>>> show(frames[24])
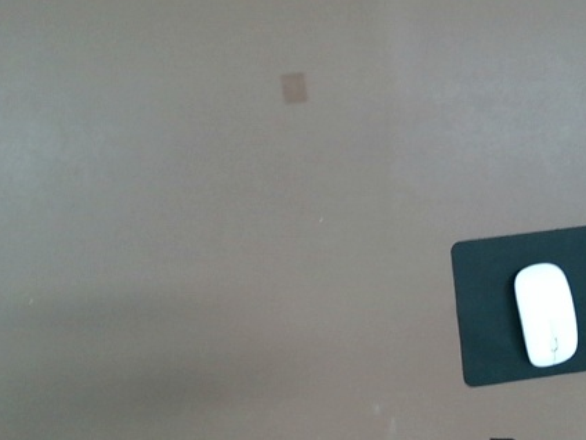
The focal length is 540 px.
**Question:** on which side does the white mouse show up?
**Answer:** right

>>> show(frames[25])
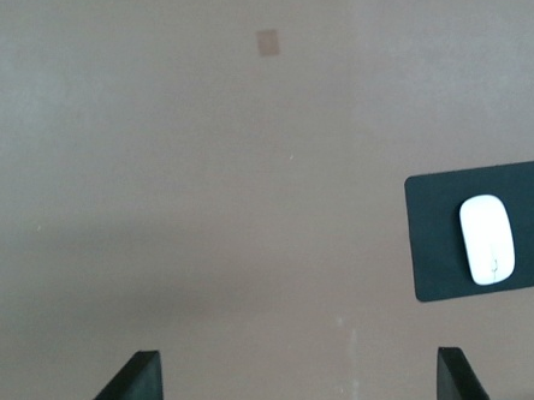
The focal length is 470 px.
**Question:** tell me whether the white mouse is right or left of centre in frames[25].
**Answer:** right

